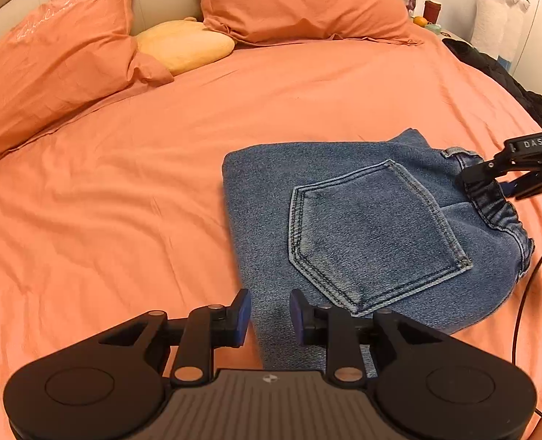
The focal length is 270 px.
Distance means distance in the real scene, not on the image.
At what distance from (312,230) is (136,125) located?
0.354 meters

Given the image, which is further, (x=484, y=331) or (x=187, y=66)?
(x=187, y=66)

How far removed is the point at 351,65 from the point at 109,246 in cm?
54.5

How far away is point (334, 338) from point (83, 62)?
23.62 inches

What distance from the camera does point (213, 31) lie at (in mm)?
497

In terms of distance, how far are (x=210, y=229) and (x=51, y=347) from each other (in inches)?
9.20

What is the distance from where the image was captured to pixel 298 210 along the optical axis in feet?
0.673

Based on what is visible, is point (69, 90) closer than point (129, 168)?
No

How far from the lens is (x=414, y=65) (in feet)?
1.699

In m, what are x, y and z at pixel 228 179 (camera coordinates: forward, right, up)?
(0.243, -0.039, 0.037)

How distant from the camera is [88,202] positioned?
300mm

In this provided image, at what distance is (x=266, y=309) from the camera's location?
165 millimetres

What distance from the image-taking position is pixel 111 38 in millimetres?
384

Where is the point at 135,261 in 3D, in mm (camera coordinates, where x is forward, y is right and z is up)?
(257, -143, -42)

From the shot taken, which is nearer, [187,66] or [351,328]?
[351,328]

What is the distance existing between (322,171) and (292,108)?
21.1cm

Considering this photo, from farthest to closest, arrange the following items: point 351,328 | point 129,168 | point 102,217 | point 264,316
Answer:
1. point 129,168
2. point 102,217
3. point 264,316
4. point 351,328

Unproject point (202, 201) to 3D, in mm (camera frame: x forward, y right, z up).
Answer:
(294, -76, 21)

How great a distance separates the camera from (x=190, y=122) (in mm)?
378

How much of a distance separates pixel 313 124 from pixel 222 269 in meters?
0.245

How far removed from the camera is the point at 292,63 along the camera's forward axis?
1.578 ft

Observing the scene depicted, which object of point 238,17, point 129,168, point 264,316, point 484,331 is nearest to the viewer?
point 264,316

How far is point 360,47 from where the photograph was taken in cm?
55.3
